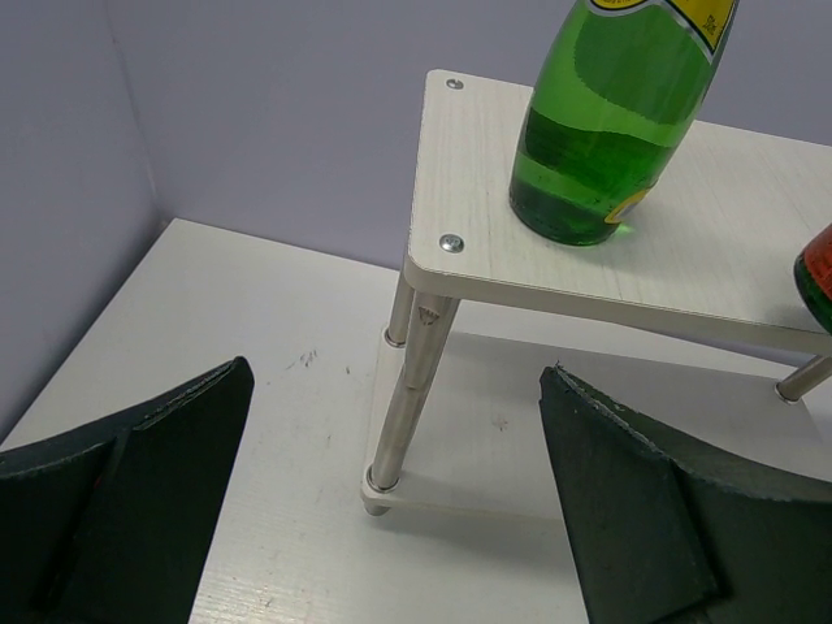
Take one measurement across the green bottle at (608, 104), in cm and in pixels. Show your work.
True size ≈ 6.4 cm
Edges: (541, 74), (682, 137)
Size in the image = √((682 − 541)² + (137 − 74)²) = 154 px
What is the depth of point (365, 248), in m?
0.692
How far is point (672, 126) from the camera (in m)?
0.202
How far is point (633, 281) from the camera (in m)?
0.243
